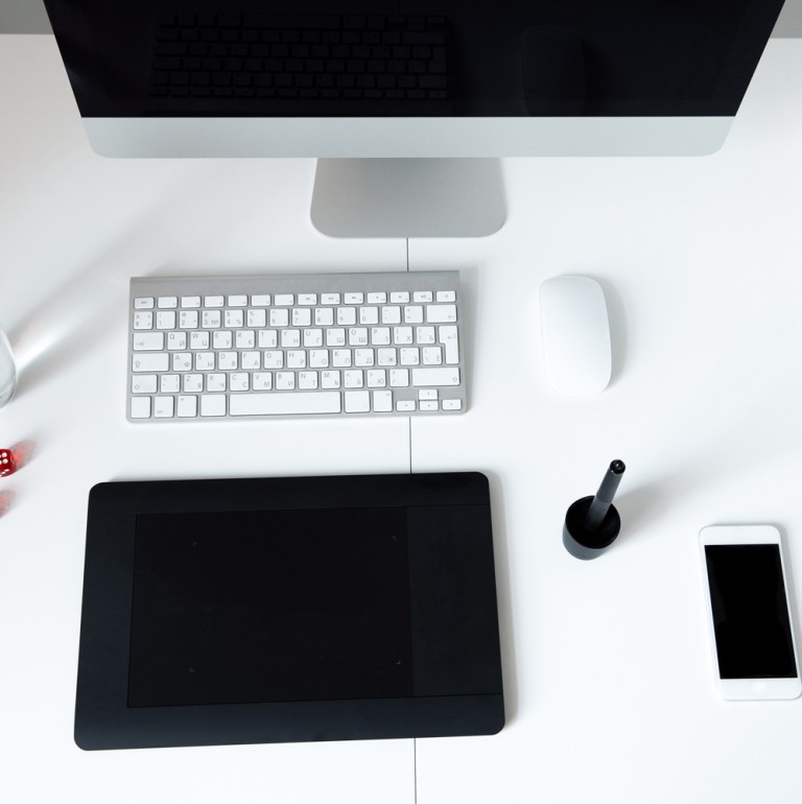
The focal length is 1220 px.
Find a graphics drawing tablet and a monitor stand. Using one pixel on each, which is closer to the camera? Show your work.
Graphics drawing tablet: pixel (288, 611), depth ≈ 97.6 cm
Monitor stand: pixel (409, 196), depth ≈ 108.6 cm
Depths: 97.6 < 108.6
Closer to the camera: graphics drawing tablet
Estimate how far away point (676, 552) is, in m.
1.004
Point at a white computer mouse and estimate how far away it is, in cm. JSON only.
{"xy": [574, 335], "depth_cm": 104.4}
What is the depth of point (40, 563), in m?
0.995
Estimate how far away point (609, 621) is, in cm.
98.8
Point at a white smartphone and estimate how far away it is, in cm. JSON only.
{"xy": [749, 613], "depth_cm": 98.1}
